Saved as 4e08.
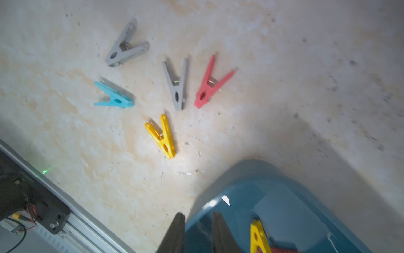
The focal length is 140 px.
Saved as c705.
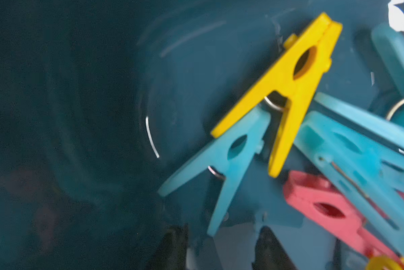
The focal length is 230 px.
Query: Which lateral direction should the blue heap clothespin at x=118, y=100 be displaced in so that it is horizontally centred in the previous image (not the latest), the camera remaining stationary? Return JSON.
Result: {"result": "right"}
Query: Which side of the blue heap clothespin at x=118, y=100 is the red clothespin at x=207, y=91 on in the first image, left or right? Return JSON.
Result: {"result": "right"}
